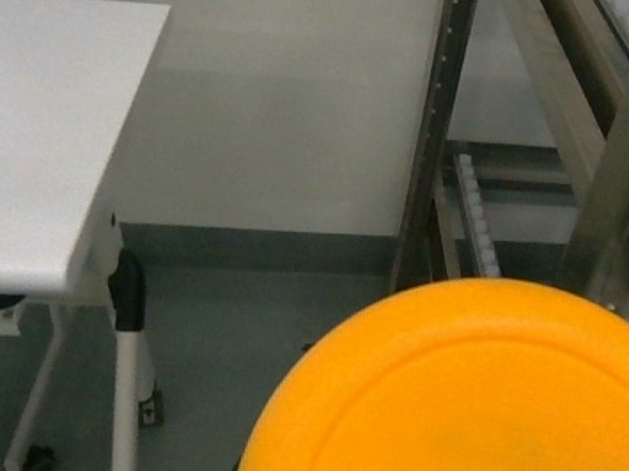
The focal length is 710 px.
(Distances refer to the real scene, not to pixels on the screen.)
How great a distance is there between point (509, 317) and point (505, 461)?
1.5cm

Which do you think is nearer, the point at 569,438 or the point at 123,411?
the point at 569,438

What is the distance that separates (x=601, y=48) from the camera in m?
0.645

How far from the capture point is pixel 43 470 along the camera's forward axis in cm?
114.1

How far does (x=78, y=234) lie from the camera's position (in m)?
0.525

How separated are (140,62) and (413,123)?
0.696m

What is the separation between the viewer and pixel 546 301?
7.7 centimetres

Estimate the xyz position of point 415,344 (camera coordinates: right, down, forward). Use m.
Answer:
(0.011, 0.012, 0.077)

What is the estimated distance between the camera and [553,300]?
0.077 m

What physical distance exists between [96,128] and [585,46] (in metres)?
0.463

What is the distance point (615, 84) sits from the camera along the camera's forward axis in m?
0.615

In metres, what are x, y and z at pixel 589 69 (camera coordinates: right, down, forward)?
(0.265, -0.160, 0.668)

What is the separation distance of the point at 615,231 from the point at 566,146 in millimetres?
133

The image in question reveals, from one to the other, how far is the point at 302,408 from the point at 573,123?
23.28 inches

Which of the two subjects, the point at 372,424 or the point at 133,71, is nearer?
the point at 372,424

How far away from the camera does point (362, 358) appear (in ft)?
0.254

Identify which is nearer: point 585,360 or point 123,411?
point 585,360

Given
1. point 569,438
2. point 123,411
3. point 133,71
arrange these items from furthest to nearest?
point 123,411 → point 133,71 → point 569,438

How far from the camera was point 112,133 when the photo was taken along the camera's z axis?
0.633 m

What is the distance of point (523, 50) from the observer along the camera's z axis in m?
0.728

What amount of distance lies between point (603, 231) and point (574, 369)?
1.564ft

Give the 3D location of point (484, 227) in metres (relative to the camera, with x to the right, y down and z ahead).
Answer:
(0.295, -0.013, 1.223)

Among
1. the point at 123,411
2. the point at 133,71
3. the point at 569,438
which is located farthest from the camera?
the point at 123,411
